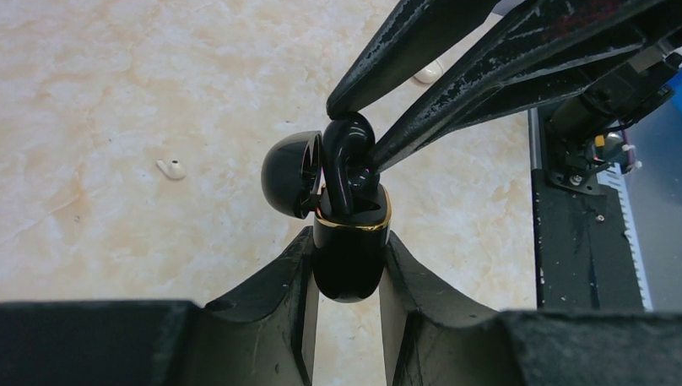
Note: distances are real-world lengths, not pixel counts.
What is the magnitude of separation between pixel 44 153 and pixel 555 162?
1.853ft

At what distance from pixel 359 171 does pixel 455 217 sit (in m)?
0.319

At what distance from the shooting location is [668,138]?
1.755 ft

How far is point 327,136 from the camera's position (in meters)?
0.102

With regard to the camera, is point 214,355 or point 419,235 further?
point 419,235

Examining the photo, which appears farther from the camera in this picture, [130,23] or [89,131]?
[130,23]

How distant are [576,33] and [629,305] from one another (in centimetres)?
42.7

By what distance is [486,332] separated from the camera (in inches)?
1.45

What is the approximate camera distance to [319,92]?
0.451 metres

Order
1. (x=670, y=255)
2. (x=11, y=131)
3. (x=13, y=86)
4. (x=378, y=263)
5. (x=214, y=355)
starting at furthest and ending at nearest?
(x=670, y=255) > (x=13, y=86) > (x=11, y=131) > (x=378, y=263) > (x=214, y=355)

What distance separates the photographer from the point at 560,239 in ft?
1.331

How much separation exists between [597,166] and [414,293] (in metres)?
0.493

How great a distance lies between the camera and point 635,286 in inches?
15.27

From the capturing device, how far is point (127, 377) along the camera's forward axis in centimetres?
3.1

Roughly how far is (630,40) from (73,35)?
1.733 feet

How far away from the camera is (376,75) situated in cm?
9.7

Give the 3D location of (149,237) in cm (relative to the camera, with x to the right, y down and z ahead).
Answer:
(-16.9, 4.0, 32.5)

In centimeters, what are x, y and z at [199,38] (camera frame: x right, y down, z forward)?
(-17.8, -19.5, 45.9)

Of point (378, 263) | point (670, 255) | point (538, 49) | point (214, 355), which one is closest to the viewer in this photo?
point (214, 355)

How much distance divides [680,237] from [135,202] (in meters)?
0.621

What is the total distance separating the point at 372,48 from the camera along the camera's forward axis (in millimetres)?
91

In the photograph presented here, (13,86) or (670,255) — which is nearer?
(13,86)

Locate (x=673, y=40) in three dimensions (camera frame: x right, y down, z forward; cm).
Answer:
(9.4, -4.3, 10.0)
